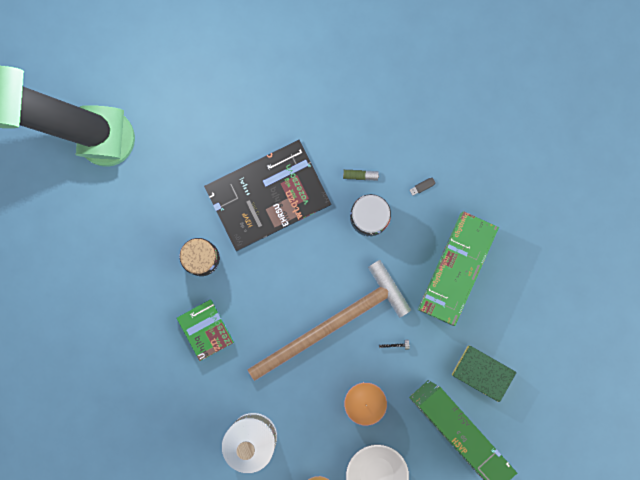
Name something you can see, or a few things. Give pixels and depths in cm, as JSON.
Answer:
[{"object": "box", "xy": [461, 433], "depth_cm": 263.6}, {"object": "battery", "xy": [360, 175], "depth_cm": 293.9}]

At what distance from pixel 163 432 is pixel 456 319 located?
0.580m

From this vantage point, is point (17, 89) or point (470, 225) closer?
point (17, 89)

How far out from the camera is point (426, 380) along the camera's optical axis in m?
2.939

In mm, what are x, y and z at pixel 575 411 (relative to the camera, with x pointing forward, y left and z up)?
(2936, -473, -317)

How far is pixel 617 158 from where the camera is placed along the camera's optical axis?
2.959 metres

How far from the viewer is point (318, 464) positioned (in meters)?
2.931

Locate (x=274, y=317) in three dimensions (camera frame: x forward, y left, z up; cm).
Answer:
(294.5, 8.4, -14.4)

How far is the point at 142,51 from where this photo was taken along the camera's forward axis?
9.740 ft

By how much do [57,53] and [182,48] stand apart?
9.21 inches

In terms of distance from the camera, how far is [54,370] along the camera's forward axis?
2.940 m

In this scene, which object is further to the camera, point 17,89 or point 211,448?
point 211,448

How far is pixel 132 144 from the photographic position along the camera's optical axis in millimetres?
2933

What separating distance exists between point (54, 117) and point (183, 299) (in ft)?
1.638

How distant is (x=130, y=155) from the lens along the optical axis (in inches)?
116.50

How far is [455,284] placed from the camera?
9.458 feet

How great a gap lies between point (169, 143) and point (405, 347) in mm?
580

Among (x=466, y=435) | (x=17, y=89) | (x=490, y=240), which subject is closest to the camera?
(x=17, y=89)
